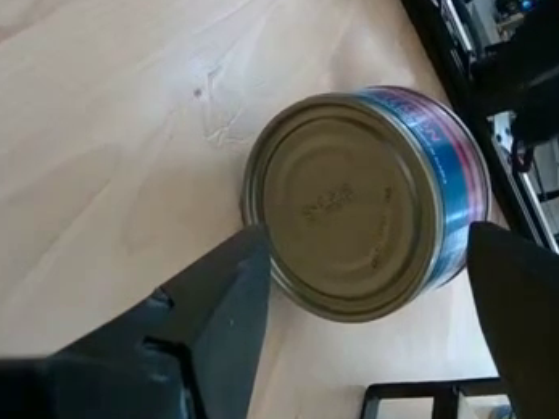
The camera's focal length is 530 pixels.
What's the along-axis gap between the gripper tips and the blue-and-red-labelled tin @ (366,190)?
approximately 5.4 cm
